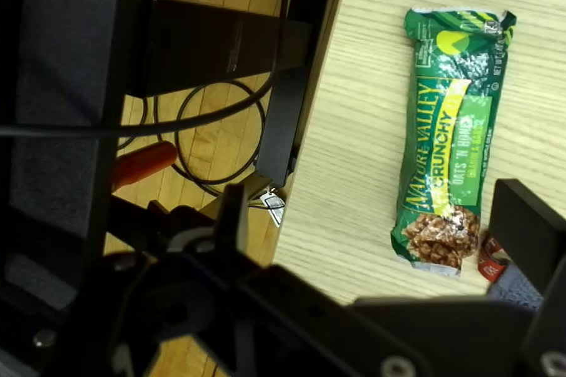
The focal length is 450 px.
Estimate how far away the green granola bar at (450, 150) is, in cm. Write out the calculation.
Physical size ≈ 13.0 cm
Opposite edges: (443, 273), (460, 10)
Size in the image = √((460 - 443)² + (273 - 10)²) = 264 px
Depth = focal length × physical size / size in the image = 450 × 13.0 / 264 = 22.2 cm
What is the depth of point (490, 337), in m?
0.084
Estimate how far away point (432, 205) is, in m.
0.221
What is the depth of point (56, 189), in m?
0.200
